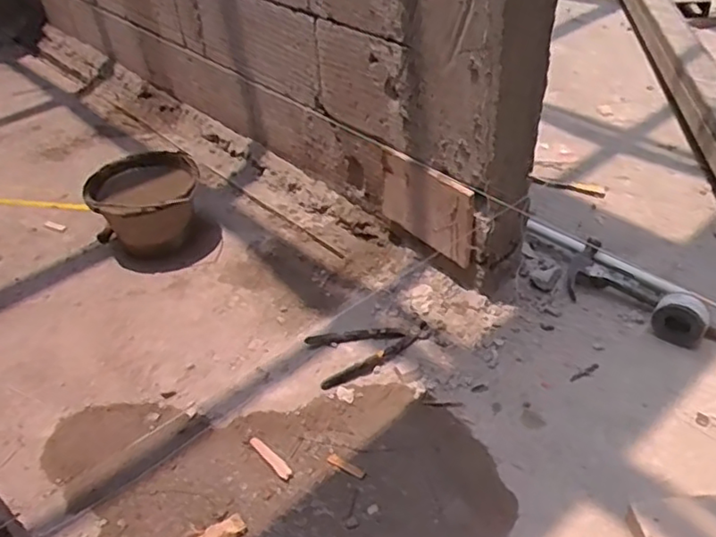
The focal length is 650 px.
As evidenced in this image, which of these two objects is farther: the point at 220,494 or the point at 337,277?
the point at 337,277

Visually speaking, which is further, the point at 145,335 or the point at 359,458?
the point at 145,335

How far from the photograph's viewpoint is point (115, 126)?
1910mm

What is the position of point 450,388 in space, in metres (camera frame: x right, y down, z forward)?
(0.150, 0.195, 1.053)

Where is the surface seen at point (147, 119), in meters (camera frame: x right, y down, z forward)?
(-0.635, -0.449, 1.957)

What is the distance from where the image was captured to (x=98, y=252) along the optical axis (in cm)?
147.2

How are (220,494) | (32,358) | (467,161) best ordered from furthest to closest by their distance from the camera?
(32,358), (467,161), (220,494)

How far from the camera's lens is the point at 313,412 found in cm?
103.2

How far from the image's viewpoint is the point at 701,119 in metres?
1.490

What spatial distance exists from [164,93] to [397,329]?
1.180 metres

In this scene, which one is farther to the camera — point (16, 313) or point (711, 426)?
point (16, 313)

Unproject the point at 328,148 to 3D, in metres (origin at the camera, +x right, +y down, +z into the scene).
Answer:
(-0.062, -0.258, 1.394)

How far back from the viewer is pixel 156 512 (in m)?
0.924

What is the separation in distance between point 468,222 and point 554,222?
34.1 cm

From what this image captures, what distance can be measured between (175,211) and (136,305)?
21.8 centimetres

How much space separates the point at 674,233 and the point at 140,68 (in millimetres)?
1553

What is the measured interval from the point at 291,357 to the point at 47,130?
4.282 feet

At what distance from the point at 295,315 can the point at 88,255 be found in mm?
556

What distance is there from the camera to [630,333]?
1.127 meters

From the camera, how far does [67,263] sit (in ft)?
4.714

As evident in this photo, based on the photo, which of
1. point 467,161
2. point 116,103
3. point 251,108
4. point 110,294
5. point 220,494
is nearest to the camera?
point 220,494

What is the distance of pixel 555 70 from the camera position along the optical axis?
201.1 cm

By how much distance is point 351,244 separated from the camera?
1.378 metres
